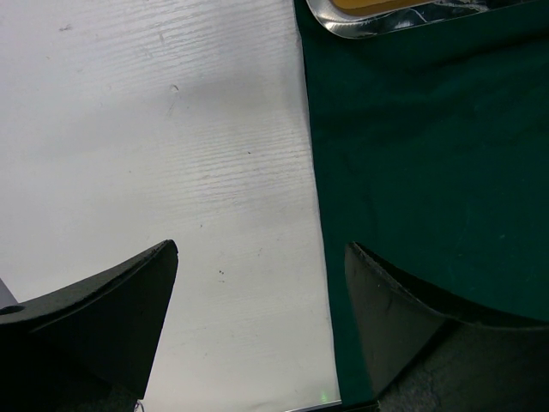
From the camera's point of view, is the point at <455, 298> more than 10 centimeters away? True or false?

false

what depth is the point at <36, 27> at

20.8 centimeters from the camera.

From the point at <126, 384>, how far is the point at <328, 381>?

About 35.2 centimeters apart.

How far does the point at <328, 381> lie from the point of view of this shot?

Approximately 39.7 centimeters.

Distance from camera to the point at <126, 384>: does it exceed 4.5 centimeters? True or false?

true

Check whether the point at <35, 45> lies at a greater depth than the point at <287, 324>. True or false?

false

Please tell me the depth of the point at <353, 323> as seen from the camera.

Its depth is about 35.2 centimeters.

